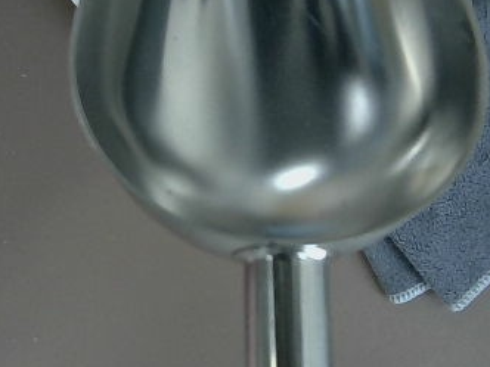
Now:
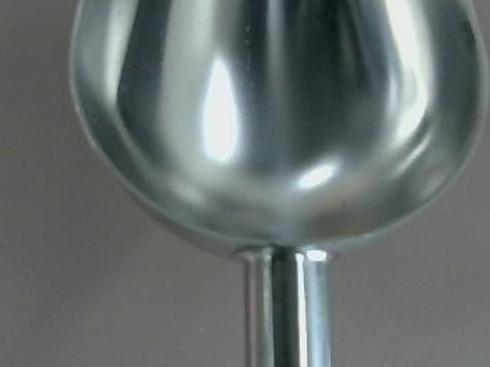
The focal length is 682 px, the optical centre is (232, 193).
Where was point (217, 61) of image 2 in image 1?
moved
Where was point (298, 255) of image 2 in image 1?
moved
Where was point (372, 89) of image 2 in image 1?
moved
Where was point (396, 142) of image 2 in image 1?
moved
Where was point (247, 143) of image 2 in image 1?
moved
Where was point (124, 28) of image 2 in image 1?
moved
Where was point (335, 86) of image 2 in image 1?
moved
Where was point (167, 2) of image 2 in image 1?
moved
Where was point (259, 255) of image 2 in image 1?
moved
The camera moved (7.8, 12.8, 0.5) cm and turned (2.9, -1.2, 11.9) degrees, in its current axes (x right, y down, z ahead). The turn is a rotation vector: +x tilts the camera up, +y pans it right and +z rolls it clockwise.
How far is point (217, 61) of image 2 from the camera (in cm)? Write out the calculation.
In image 1: it moved, so can't triangulate
Estimated depth ~ 11.5 cm
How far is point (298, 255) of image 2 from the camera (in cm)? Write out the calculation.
In image 1: it moved, so can't triangulate
Estimated depth ~ 11.0 cm
